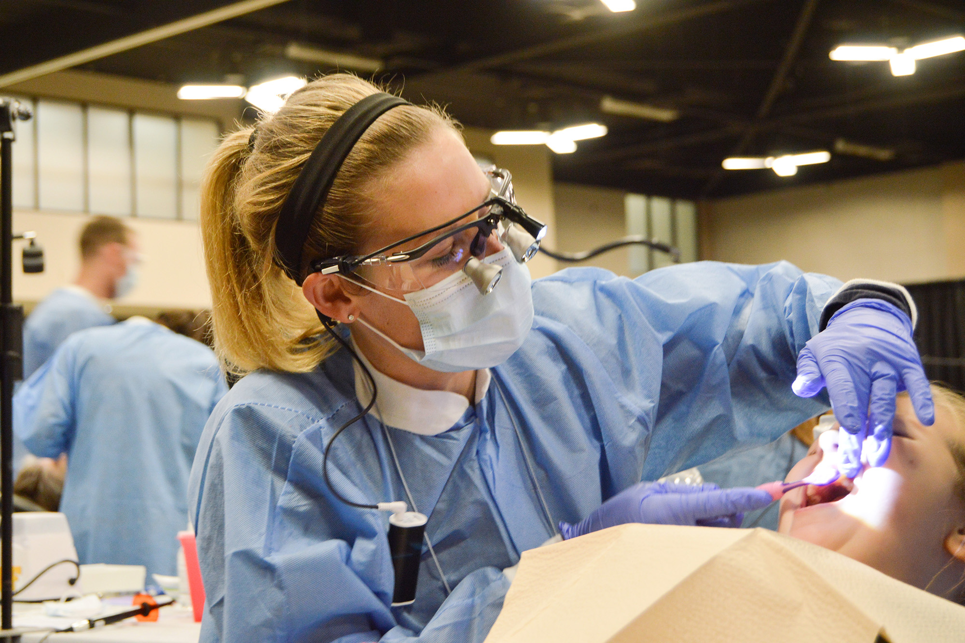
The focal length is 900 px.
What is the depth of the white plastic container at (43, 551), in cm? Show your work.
Opposite edges: (45, 511), (45, 600)
Actual size ≈ 20.5 cm
Size in the image = 600 - 511 = 89 px
Depth = focal length * actual size / size in the image = 900 * 20.5 / 89 = 207.3 cm
